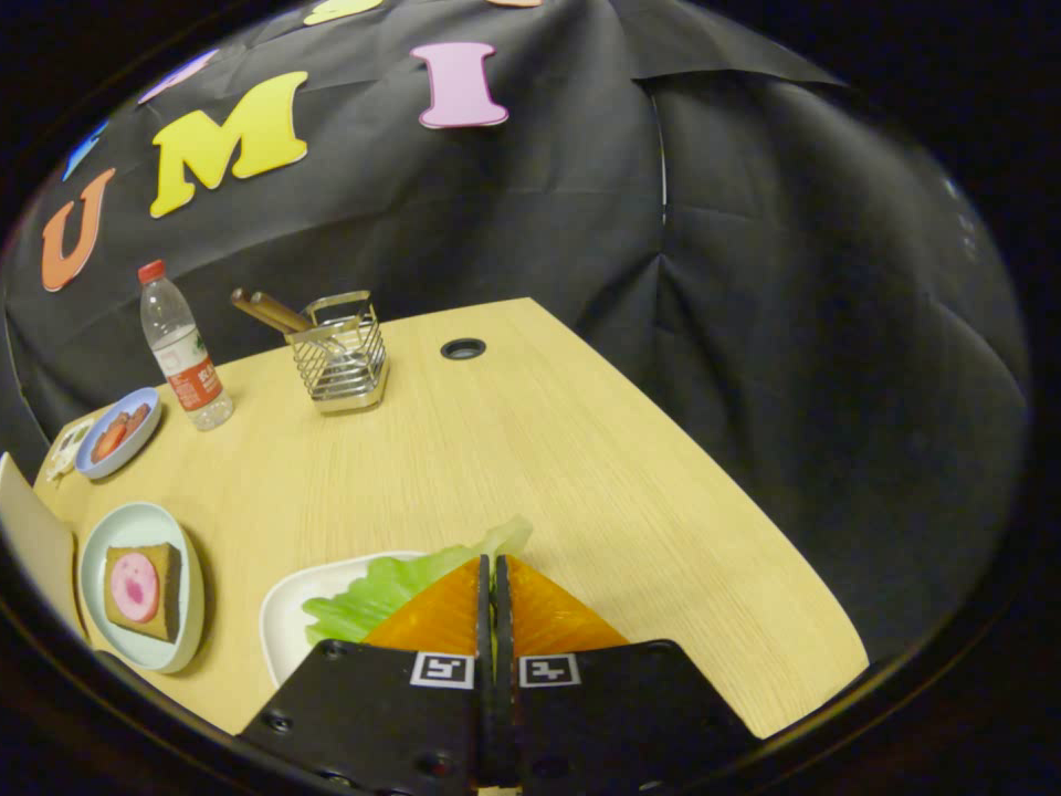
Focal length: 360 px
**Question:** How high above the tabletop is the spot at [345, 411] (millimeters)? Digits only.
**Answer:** 0

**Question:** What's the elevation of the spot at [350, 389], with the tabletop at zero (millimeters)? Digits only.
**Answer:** 24

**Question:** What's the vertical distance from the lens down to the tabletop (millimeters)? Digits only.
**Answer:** 202

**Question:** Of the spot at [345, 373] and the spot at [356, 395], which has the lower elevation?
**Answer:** spot at [356, 395]

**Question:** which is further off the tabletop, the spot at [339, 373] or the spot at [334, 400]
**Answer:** spot at [339, 373]

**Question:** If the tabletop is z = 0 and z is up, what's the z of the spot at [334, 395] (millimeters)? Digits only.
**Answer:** 21

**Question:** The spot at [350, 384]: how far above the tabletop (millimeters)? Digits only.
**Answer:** 29

